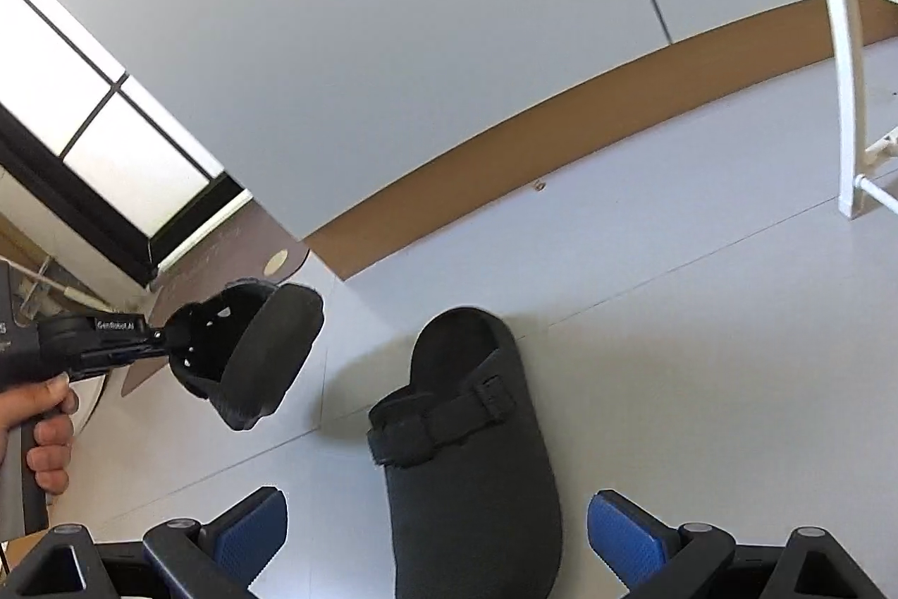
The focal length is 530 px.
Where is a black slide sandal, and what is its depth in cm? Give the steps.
Position in the image: (456, 440)
Edges: (388, 490), (548, 462)
Span in pixels = sqrt((548 - 388)^2 + (490 - 462)^2) = 162 px
Actual span ≈ 11.1 cm
Distance = focal length * actual span / span in pixels = 530 * 11.1 / 162 = 36.3 cm
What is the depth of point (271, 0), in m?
0.382
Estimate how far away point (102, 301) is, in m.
1.259
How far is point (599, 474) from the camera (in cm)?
35.5
